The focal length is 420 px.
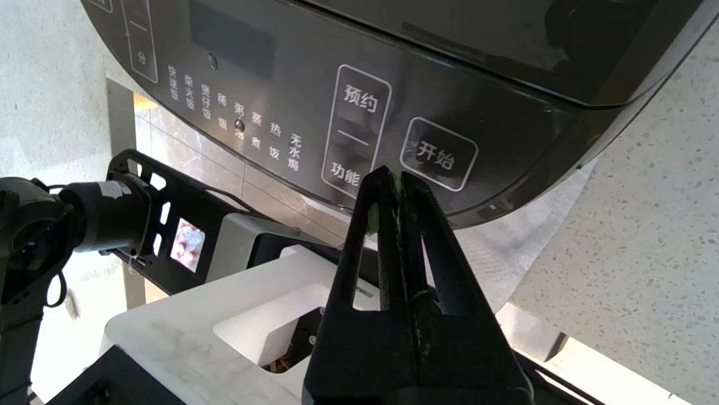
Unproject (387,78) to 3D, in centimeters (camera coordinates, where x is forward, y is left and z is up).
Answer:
(12.9, -0.9, 3.8)

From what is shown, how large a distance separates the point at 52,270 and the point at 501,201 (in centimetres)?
51.8

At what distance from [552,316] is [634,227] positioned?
0.326 ft

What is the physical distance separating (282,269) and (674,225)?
1.020 ft

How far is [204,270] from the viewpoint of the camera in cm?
52.5

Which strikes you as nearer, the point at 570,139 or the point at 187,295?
the point at 570,139

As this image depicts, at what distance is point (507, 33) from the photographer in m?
0.106

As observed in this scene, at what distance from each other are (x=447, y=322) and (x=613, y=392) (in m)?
0.361

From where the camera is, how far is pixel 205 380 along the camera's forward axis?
236 mm

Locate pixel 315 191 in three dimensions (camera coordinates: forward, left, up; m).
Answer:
(0.167, 0.017, 0.005)

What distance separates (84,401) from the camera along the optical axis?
0.739 feet

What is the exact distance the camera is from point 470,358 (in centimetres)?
7.5

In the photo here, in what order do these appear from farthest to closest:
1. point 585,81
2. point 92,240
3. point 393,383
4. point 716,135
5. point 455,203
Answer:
point 92,240 → point 716,135 → point 455,203 → point 585,81 → point 393,383

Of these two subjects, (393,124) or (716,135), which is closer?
(393,124)

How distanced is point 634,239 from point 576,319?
0.267ft

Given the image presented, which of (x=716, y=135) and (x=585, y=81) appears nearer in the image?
(x=585, y=81)

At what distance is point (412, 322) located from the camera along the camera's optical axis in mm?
84

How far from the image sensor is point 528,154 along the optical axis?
0.379 feet

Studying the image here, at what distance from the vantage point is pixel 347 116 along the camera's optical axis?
0.468ft

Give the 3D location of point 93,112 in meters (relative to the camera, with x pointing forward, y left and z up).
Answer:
(0.609, 0.388, 0.132)

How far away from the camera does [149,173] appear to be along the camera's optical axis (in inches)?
21.52

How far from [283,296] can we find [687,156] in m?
0.306

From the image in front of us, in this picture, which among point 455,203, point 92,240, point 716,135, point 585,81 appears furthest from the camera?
point 92,240
